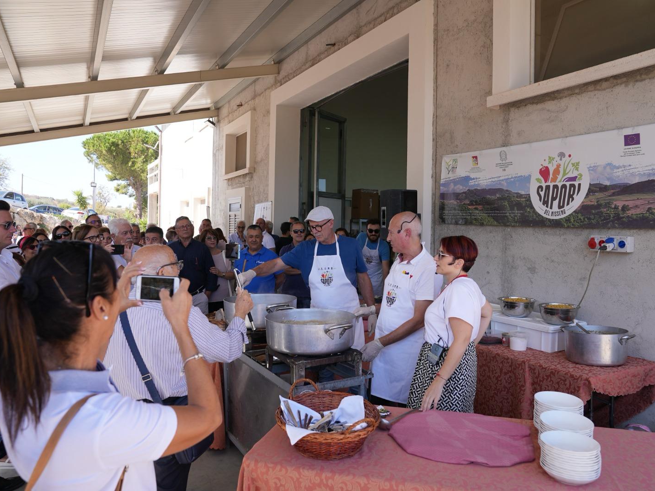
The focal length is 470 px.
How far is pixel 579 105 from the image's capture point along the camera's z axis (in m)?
3.55

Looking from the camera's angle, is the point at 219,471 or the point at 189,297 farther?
the point at 219,471

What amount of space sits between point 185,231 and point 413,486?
4530 mm

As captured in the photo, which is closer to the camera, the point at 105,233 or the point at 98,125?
the point at 105,233

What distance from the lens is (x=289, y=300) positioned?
3377mm

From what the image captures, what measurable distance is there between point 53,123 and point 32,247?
574cm

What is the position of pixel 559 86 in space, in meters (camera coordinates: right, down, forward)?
(1.80, -1.23, 3.59)

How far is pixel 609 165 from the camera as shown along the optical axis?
10.9 feet

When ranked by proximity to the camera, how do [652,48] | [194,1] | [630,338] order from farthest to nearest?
1. [194,1]
2. [652,48]
3. [630,338]

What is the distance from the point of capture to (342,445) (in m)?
1.47

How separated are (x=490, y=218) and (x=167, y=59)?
6.14 metres

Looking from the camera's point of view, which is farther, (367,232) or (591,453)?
(367,232)

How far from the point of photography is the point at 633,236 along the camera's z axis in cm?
321

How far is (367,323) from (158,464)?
6.72ft

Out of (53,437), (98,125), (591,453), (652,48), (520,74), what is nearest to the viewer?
(53,437)

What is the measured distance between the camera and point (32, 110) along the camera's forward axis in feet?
29.3

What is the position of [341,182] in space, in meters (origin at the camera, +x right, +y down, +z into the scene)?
(0.28, -1.29, 9.62)

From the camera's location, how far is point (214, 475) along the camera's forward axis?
10.4ft

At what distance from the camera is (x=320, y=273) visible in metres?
3.47

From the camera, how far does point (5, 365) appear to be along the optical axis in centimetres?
94

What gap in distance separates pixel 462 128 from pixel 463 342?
3063 millimetres

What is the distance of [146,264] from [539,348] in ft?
8.85

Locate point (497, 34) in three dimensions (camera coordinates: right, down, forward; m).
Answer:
(1.51, -1.88, 4.14)
